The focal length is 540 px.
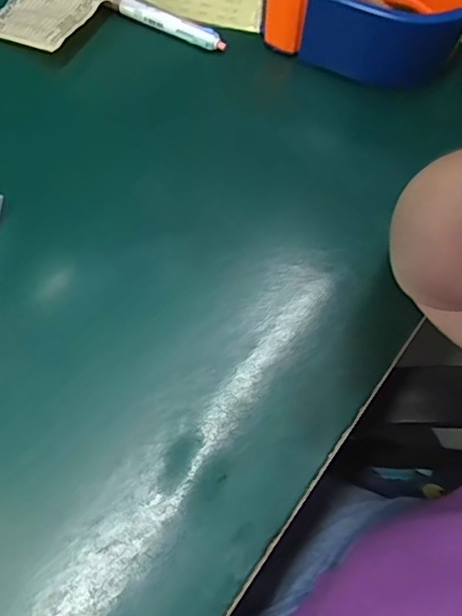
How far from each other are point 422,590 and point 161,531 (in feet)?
0.446

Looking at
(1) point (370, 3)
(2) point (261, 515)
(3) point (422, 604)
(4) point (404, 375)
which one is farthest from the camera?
(4) point (404, 375)

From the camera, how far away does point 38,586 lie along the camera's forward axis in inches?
11.19

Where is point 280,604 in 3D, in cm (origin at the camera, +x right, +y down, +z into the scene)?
(4.1, 24.8, 45.4)

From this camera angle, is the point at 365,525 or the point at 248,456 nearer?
the point at 248,456

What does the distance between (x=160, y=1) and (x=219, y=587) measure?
428 millimetres

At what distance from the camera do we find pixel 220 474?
30.7cm

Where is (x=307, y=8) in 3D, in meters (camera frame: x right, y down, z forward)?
(0.052, -0.204, 0.370)

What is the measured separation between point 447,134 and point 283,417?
33.6 cm

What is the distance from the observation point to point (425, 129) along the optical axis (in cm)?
49.0

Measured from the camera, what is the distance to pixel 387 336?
1.110 feet

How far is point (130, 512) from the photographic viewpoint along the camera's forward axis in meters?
0.300

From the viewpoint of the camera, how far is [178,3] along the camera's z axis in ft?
1.417

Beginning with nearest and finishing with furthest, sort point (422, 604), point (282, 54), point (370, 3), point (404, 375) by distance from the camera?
point (422, 604) → point (370, 3) → point (282, 54) → point (404, 375)

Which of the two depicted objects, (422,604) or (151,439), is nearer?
(422,604)

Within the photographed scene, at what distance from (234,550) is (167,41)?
1.218 ft

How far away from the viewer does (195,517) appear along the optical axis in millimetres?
299

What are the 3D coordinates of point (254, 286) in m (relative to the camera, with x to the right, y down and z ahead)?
(0.015, -0.014, 0.350)

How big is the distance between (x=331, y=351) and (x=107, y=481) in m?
0.154

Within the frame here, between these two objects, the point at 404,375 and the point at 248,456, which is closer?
the point at 248,456

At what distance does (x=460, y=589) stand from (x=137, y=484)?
0.556 feet

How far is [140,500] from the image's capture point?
30.2 centimetres

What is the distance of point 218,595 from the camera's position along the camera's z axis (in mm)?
287
